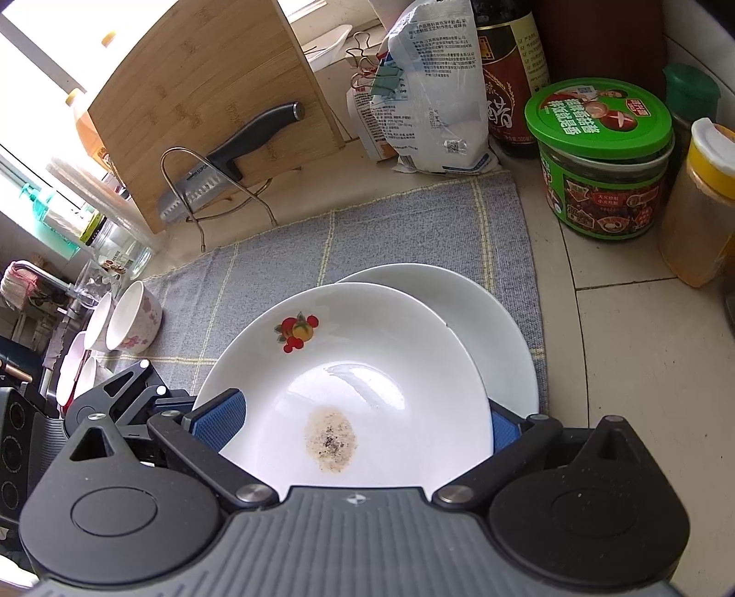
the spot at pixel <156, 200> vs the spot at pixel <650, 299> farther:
The spot at pixel <156, 200>.
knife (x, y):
<239, 147>
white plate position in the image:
<368, 349>
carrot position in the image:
No carrot in view.
